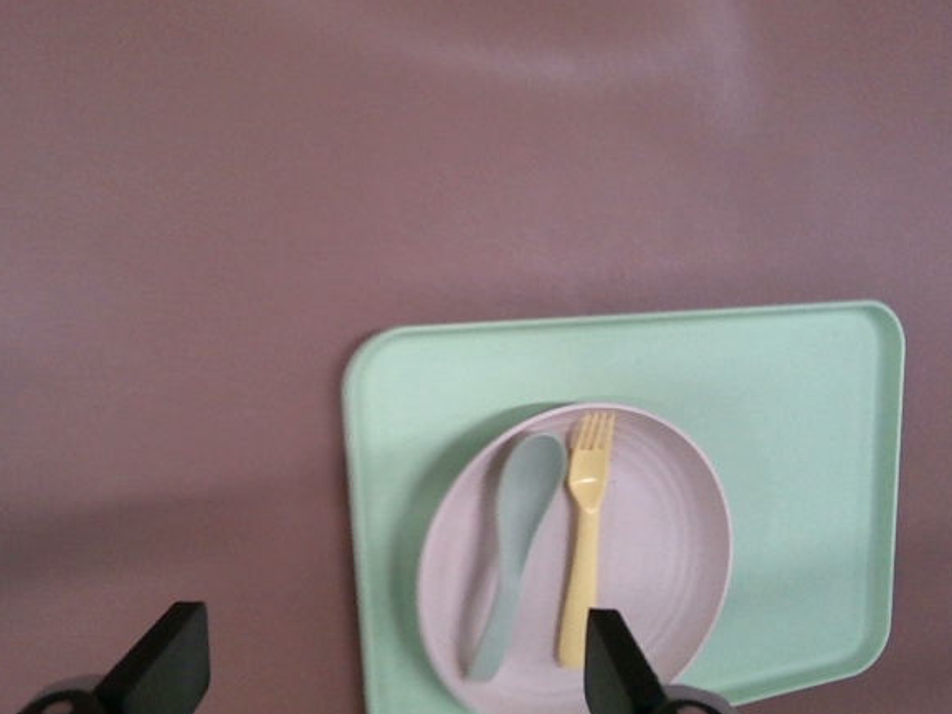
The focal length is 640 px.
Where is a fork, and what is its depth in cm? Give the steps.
Position in the image: (592, 437)
Opposite edges: (567, 667), (595, 414)
Apparent size = √((595 − 567)² + (667 − 414)²) = 255 px
Actual size ≈ 15.0 cm
Depth = focal length × actual size ÷ apparent size = 640 × 15.0 ÷ 255 = 37.6 cm
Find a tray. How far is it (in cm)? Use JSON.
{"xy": [787, 394], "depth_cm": 40.8}
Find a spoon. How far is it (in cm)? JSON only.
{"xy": [534, 470], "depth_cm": 34.9}
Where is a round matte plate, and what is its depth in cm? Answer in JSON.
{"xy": [666, 518], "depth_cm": 38.2}
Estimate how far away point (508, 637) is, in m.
0.358
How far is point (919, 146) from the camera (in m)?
0.415
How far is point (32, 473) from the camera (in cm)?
29.9
